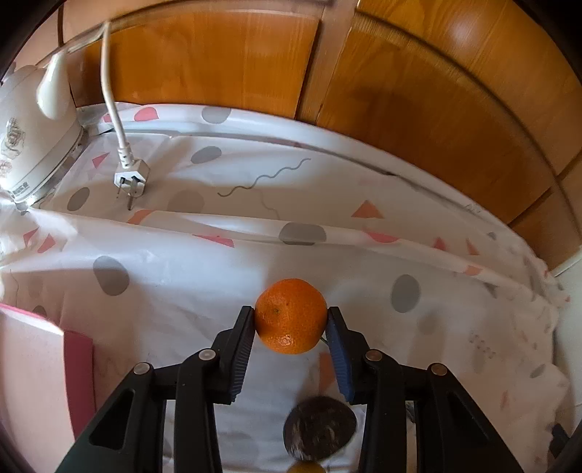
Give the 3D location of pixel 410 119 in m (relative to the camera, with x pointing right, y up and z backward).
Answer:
(0.123, 0.135, -0.171)

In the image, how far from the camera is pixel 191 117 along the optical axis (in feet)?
0.595

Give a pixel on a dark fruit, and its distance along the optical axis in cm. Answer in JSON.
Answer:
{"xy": [320, 429], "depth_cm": 9.2}

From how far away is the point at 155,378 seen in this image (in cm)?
6.2

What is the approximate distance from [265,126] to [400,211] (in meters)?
0.153

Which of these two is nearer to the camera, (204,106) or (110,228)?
(110,228)

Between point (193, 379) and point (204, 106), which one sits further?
point (204, 106)

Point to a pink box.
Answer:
[36,364]

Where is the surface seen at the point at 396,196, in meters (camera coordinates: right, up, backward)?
(0.105, 0.055, -0.195)

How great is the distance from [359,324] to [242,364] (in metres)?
0.093

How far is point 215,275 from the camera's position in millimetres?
129

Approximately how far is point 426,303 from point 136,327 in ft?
0.714

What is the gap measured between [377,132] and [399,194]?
0.070 metres

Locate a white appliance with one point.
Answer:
(32, 138)

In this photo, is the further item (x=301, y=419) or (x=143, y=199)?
(x=143, y=199)

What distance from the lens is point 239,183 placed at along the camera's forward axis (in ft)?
0.579

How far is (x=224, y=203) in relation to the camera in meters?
0.166

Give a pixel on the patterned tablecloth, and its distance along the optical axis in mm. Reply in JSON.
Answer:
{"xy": [182, 291], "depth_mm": 126}

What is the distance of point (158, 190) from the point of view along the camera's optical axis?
0.527 ft

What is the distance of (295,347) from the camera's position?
107mm

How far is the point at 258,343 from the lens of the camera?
12.8 cm
